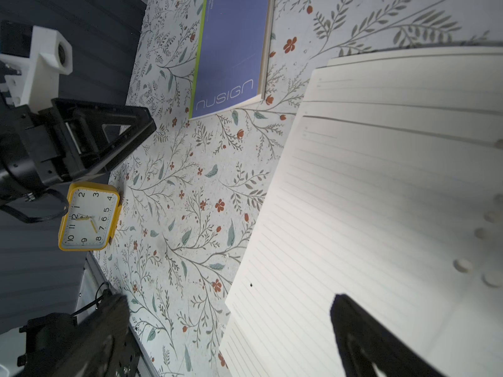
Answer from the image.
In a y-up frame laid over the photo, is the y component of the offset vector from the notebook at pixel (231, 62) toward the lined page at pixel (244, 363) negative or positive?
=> Negative.
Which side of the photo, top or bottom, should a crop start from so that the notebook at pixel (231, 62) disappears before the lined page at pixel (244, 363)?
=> Top.
